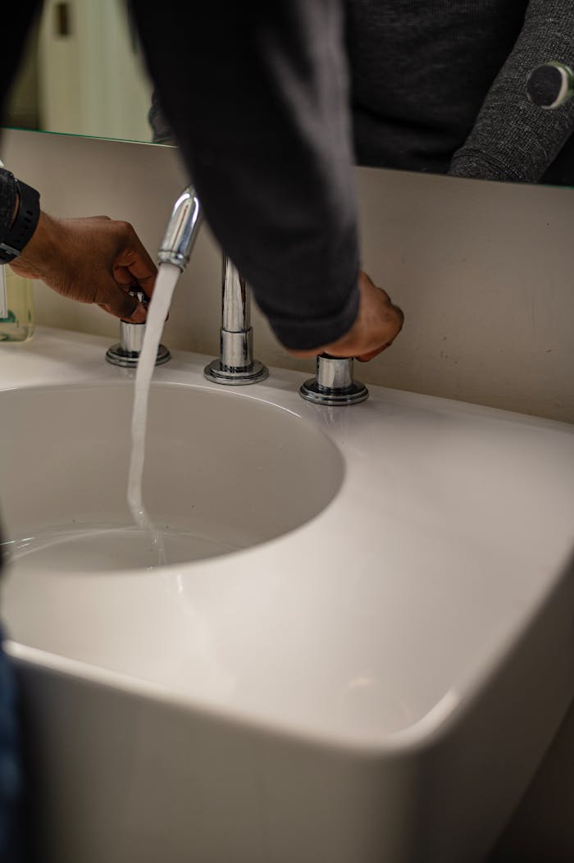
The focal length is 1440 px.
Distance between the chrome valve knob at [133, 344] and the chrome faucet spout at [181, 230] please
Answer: 21 cm
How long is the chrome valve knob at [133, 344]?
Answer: 7 cm
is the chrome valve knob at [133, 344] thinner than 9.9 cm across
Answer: Yep
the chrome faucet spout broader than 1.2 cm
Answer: Yep
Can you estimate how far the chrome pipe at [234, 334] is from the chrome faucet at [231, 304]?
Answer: 3 cm
